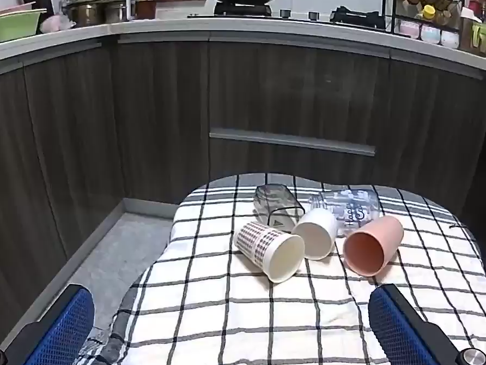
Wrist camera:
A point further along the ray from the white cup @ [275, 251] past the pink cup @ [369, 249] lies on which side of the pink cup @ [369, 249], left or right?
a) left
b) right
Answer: b)
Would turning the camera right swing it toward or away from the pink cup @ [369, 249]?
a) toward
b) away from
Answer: a)
